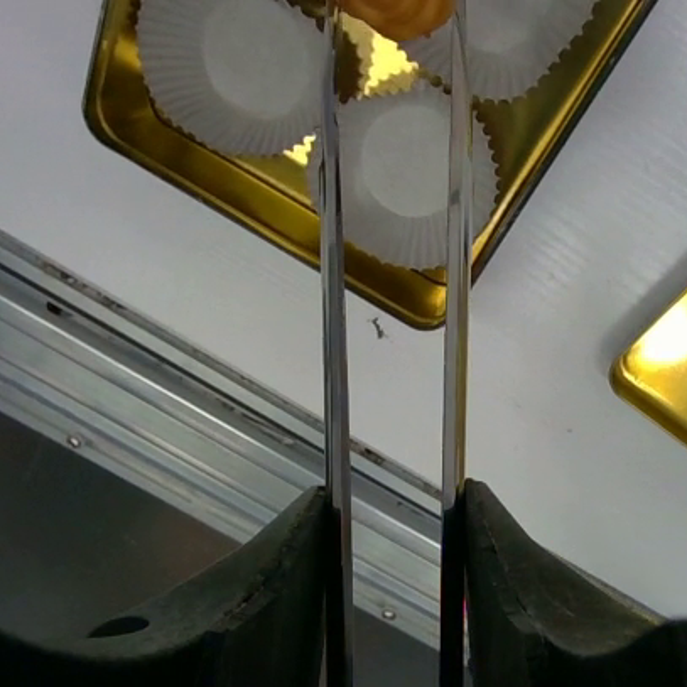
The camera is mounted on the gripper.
Q1. Is the gripper pointing at the gold tin at (259, 193) tightly enough, meaning within 0.05 m? Yes or no?
A1. no

Q2. Approach-axis distance from fingertips to the gold tin at (259, 193), please.
A2. roughly 0.188 m

